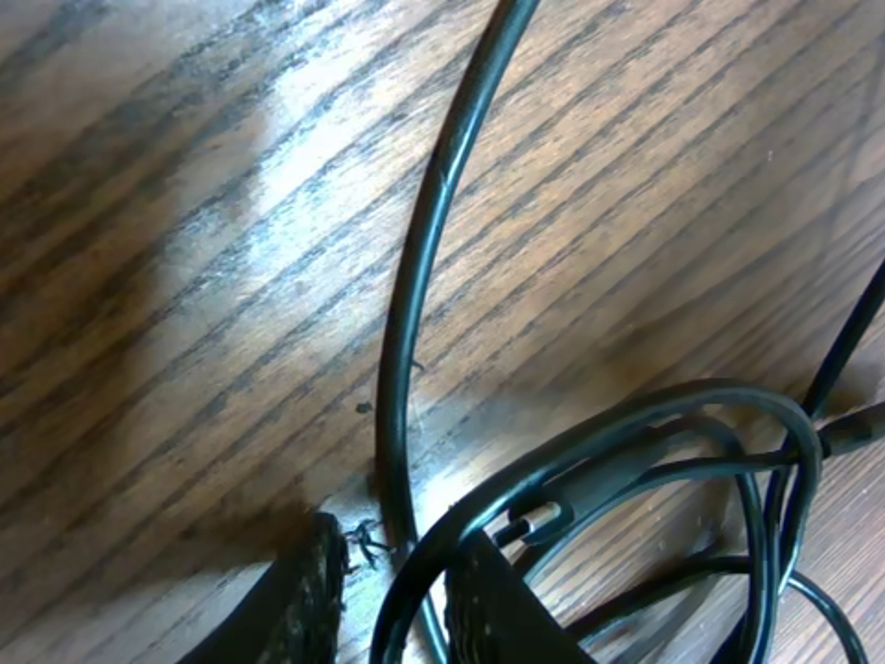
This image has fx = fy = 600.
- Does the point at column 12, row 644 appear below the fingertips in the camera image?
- Yes.
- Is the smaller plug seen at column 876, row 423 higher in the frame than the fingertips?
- Yes.
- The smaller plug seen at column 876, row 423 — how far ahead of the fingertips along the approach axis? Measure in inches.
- Estimated 2.4 inches.
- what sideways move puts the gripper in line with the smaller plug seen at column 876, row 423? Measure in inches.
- It's 5.0 inches to the right.
